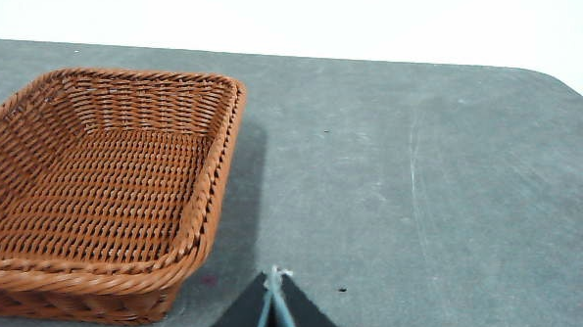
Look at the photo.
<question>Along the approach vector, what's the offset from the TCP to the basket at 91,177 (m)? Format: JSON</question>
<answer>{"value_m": 0.234}</answer>
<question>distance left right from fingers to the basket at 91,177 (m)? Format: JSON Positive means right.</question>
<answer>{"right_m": -0.154}</answer>
